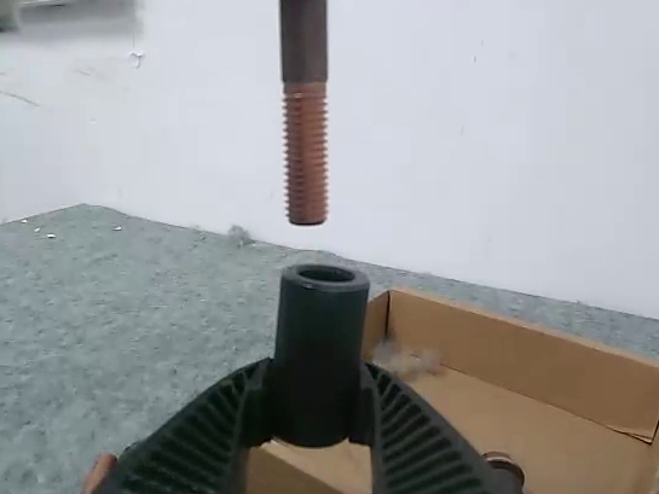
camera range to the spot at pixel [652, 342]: 37.7 centimetres
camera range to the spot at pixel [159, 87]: 61.9 centimetres
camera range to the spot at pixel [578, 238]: 43.1 centimetres
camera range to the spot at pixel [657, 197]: 39.6 centimetres
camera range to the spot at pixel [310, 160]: 9.6 centimetres
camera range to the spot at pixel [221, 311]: 43.0 centimetres
